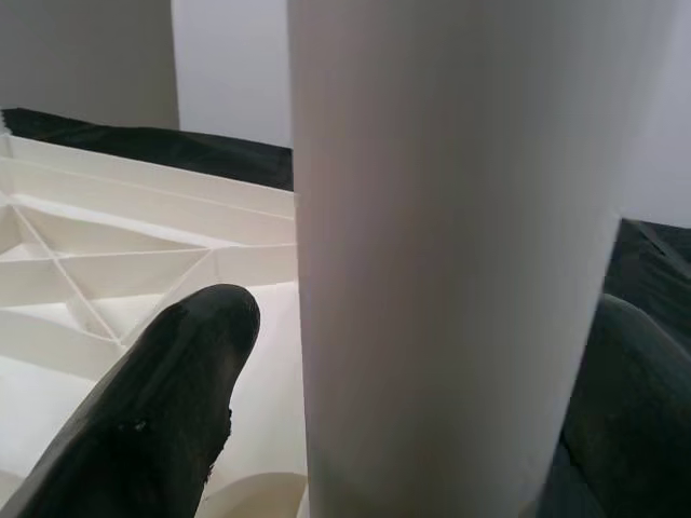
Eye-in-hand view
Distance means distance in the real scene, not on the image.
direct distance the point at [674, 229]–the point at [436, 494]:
63 cm
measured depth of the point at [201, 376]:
7 cm
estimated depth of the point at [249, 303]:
10 cm
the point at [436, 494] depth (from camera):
6 cm
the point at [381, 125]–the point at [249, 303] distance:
7 cm
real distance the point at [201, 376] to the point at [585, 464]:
6 cm
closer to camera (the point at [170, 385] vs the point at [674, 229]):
the point at [170, 385]
